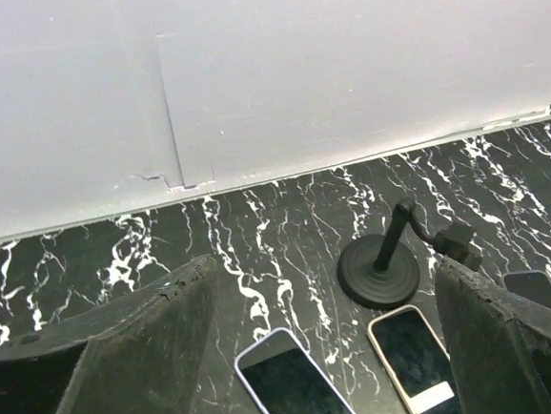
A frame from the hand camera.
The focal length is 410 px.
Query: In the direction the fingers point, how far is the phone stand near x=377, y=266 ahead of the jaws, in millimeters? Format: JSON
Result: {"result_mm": 215}
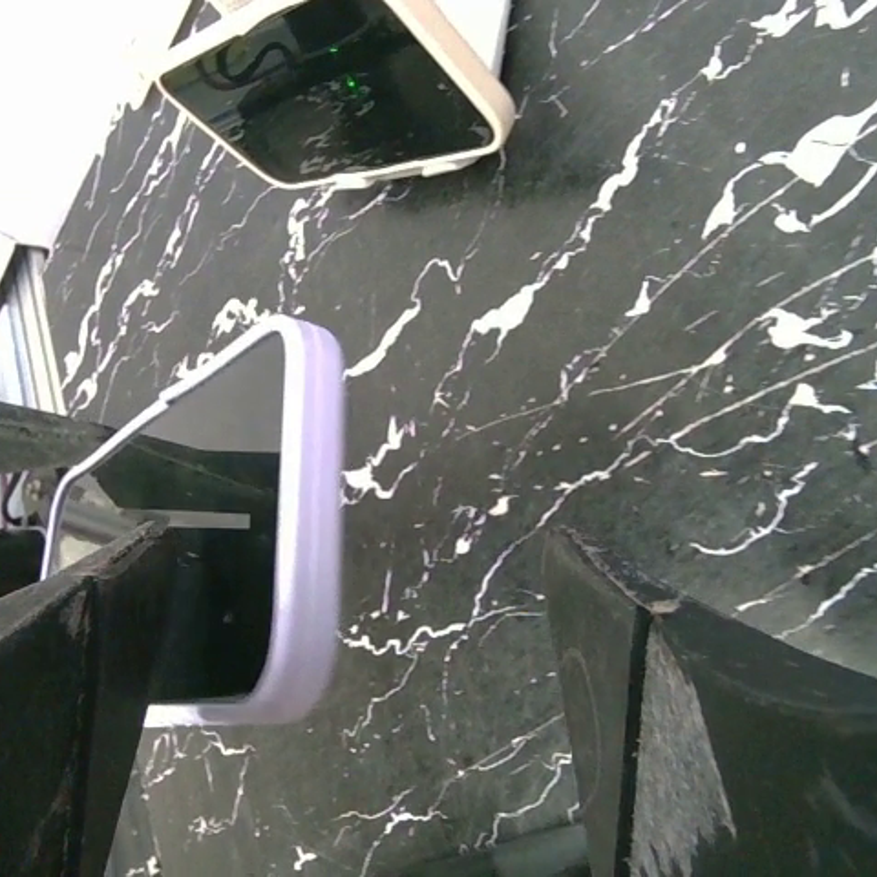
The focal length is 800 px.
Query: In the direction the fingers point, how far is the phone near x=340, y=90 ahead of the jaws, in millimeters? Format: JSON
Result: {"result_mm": 181}
